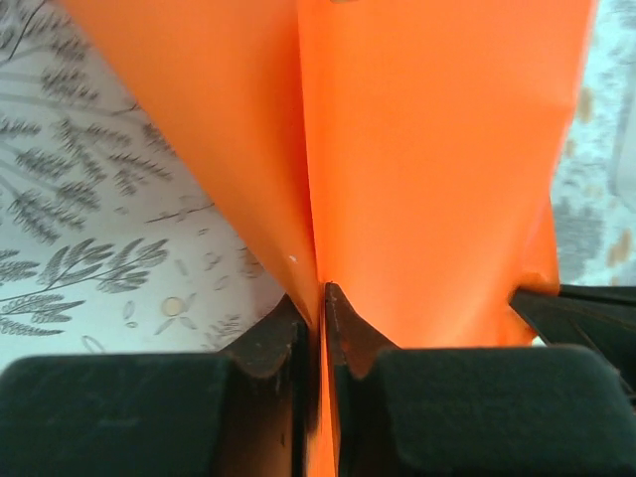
> the spot at (369,211) vs the spot at (623,231), which is further away
a. the spot at (623,231)
b. the spot at (369,211)
a.
> Give me the range from the camera to the paper at (437,150).
a. 19.7 centimeters
b. 6.4 centimeters
c. 3.6 centimeters
d. 11.2 centimeters
a.
> Please give distance of the paper at (437,150) from the spot at (542,87).
a. 8.2 centimeters
b. 12.9 centimeters
a.
> How far does the spot at (281,71) lie from the point of view of this shot?
a. 34.1 centimeters
b. 23.6 centimeters
c. 11.3 centimeters
d. 16.4 centimeters
d.
